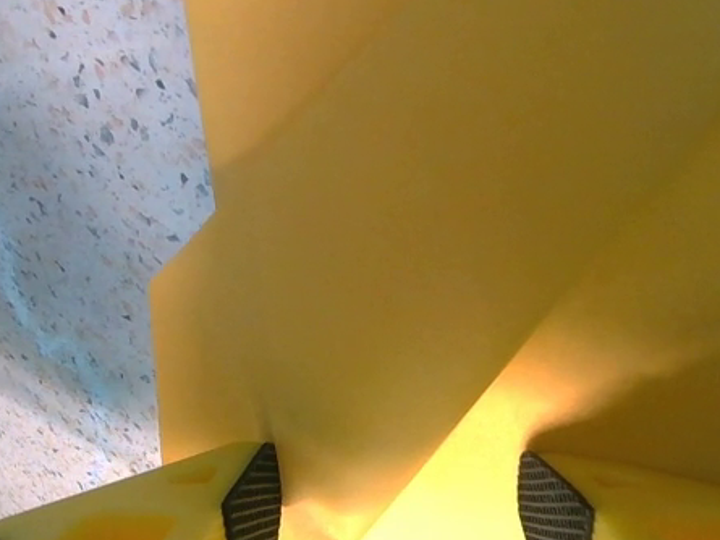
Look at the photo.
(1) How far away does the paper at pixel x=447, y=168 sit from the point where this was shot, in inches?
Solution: 2.8 inches.
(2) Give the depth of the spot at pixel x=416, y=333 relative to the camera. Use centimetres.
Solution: 8.4 centimetres.
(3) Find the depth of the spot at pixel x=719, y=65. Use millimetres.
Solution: 53 millimetres.
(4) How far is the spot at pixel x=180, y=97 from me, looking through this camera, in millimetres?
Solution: 96 millimetres.
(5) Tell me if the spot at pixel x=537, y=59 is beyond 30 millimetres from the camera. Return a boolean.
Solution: True
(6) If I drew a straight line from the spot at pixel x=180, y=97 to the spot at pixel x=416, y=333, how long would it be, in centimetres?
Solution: 5.0 centimetres.
